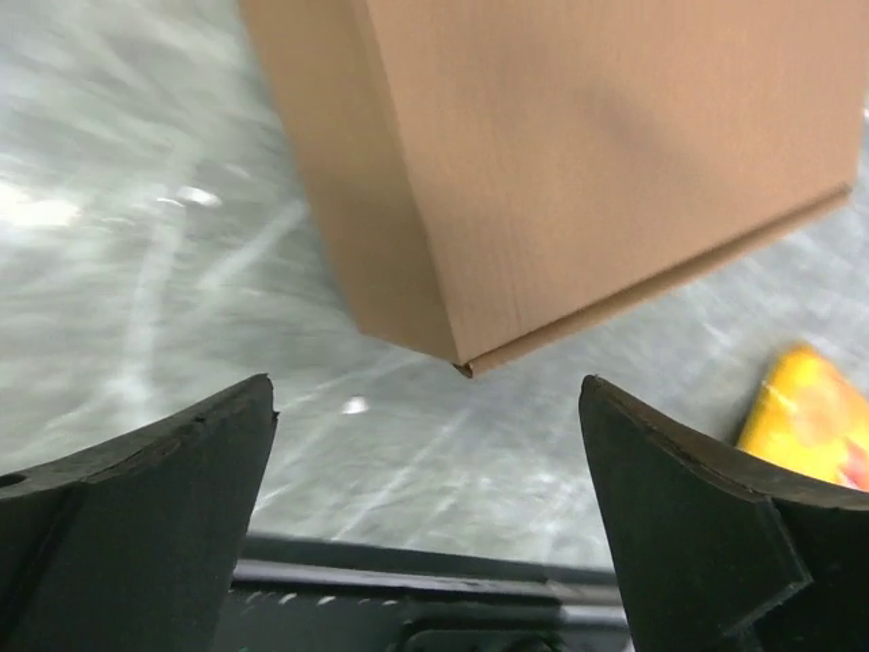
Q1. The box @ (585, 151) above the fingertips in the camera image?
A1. Yes.

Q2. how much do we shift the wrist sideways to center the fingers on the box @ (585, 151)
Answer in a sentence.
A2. The side-to-side move that centers the gripper on the box @ (585, 151) is 4.6 centimeters to the right.

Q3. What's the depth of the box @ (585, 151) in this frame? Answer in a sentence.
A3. The distance from the camera to the box @ (585, 151) comes out to 15.3 centimeters.

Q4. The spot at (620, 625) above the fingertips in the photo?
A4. No.

